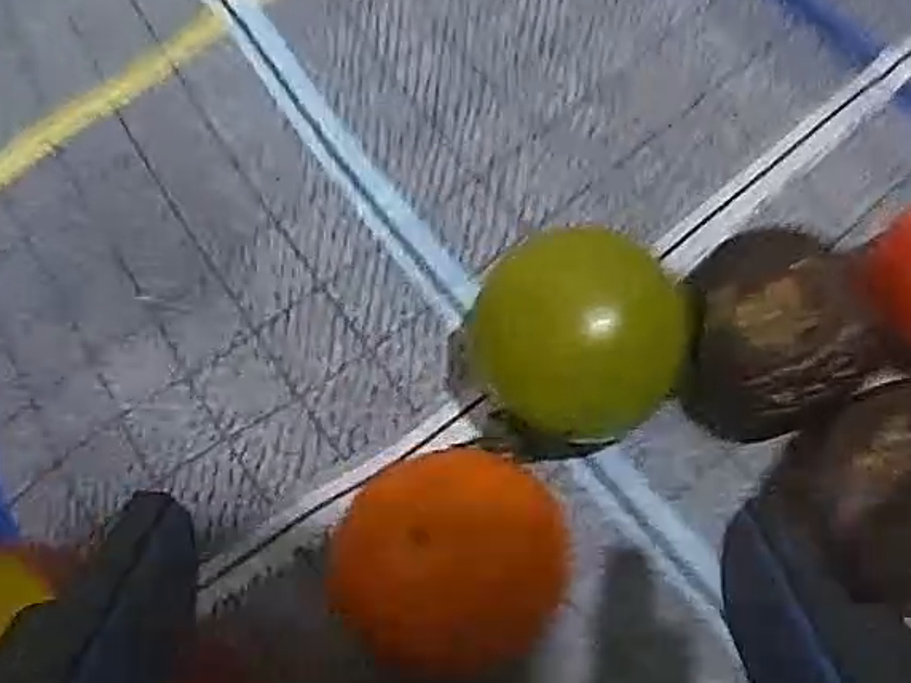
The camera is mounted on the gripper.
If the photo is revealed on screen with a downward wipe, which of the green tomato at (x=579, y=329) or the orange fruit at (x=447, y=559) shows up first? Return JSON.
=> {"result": "the green tomato"}
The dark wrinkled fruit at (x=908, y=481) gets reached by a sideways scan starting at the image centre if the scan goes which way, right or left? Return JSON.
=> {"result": "right"}
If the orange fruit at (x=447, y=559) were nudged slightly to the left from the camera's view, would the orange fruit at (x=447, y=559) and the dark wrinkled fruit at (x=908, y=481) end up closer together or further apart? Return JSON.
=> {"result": "further apart"}
